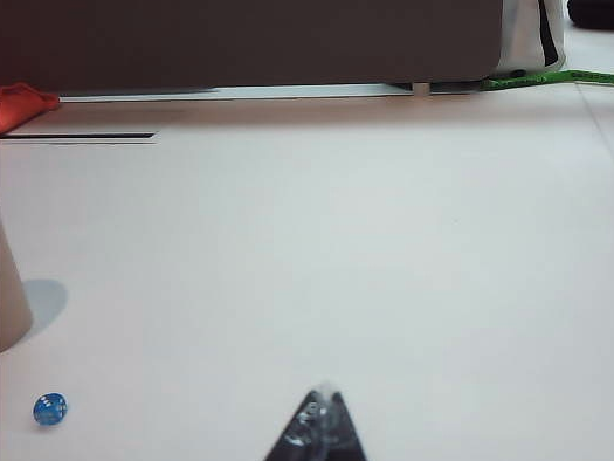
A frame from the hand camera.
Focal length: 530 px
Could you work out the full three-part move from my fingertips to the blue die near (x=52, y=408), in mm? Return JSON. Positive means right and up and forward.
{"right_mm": -164, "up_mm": -167, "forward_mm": 113}
